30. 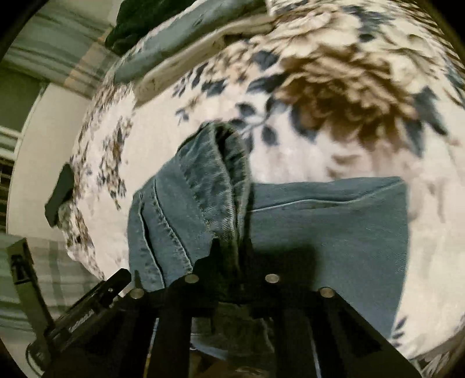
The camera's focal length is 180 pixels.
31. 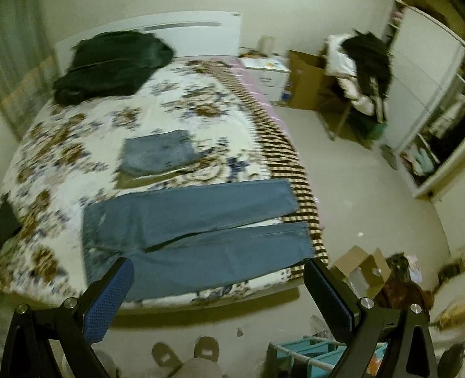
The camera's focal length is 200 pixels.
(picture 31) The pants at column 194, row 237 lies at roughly 24.9 inches from the camera.
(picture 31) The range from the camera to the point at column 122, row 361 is 25.8 inches.
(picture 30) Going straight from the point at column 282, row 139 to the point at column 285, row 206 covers 2.8 inches.
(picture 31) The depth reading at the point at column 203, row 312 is 35.6 inches.
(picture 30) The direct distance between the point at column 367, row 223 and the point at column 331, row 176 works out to 2.2 inches.
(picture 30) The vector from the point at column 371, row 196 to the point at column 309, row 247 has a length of 2.9 inches.
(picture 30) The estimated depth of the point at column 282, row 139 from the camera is 6.8 inches.
